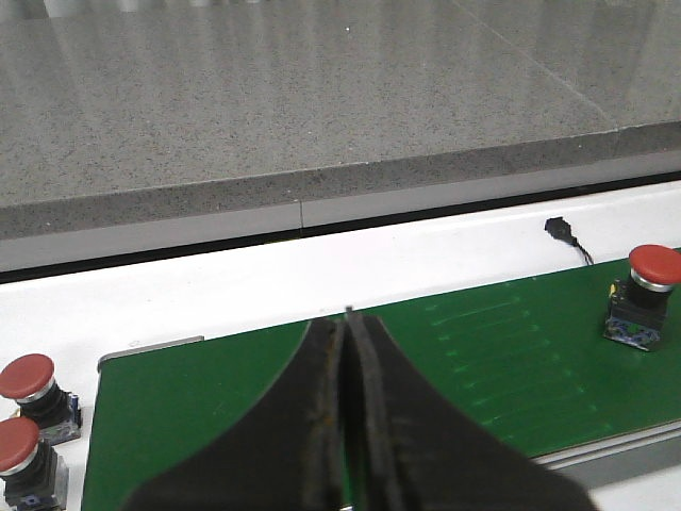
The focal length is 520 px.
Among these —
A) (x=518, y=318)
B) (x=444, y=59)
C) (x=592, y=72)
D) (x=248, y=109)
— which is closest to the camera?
(x=518, y=318)

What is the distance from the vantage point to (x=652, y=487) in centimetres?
38.6

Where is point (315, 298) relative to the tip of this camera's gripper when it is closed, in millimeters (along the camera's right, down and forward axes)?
(-27, 34, 427)

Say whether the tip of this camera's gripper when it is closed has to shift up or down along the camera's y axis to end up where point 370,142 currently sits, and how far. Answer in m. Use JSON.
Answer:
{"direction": "up", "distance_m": 0.139}

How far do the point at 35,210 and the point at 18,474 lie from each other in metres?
0.268

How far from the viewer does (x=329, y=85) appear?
72.5 cm

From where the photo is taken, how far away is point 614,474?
384 mm

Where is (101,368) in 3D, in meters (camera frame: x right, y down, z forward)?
(-0.180, 0.101, 0.397)

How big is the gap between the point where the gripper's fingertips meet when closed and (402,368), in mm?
33

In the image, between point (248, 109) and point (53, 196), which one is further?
point (248, 109)

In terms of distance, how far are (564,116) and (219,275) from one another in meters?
0.444

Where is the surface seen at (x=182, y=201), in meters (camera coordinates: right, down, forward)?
(-0.167, -0.034, 0.551)

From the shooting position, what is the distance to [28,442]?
34.5cm

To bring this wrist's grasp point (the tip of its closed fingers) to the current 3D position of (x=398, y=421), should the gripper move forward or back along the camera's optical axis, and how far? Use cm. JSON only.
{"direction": "back", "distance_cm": 4.6}

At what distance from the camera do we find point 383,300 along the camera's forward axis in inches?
21.23

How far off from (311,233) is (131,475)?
1.119 feet

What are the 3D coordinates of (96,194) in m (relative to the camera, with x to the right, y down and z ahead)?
(-0.244, -0.040, 0.526)

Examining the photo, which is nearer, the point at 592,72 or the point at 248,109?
the point at 248,109

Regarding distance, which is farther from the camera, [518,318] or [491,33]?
[491,33]

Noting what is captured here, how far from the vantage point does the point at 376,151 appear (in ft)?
1.919

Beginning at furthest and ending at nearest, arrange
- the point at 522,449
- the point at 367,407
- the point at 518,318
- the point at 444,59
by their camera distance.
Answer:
the point at 444,59 → the point at 518,318 → the point at 522,449 → the point at 367,407

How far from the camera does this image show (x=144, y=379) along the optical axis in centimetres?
38.9

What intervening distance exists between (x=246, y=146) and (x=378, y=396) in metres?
0.542

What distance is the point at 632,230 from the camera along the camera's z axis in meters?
0.609

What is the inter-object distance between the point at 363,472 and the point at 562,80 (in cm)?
73.0

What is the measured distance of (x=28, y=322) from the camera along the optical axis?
0.524 metres

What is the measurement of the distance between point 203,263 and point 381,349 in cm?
51.7
